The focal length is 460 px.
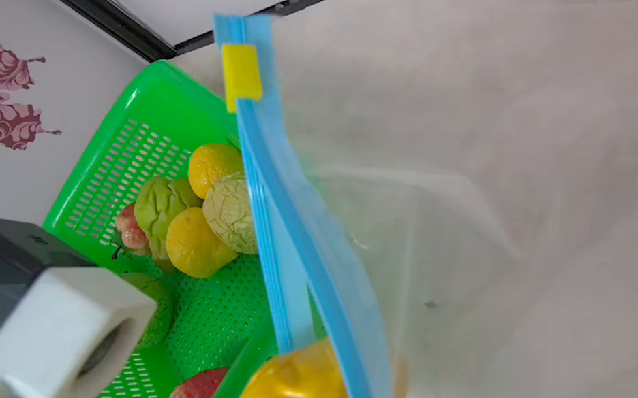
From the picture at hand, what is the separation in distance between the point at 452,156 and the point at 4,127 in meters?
0.610

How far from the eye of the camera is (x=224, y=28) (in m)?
0.125

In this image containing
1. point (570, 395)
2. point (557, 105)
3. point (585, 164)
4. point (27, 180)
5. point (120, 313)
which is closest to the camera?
point (120, 313)

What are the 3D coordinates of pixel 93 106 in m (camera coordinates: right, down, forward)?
(-0.326, -0.124, 0.741)

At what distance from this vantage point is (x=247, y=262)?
42.7cm

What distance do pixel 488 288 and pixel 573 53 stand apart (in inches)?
6.11

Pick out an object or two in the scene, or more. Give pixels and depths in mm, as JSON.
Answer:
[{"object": "bag", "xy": [624, 271], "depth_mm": 218}]

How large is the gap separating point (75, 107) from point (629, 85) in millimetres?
709

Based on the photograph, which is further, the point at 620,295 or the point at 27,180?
the point at 27,180

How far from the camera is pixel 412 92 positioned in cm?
37.3

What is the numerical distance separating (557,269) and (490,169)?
80mm

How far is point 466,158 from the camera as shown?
0.312 meters

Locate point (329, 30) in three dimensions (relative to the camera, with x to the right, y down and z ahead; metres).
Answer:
(0.015, -0.160, 0.486)

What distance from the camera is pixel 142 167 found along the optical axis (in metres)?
0.515

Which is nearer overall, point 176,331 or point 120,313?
point 120,313

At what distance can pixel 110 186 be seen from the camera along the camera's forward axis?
20.27 inches

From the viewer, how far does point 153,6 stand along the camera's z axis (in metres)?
0.712

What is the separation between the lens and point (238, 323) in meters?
0.405
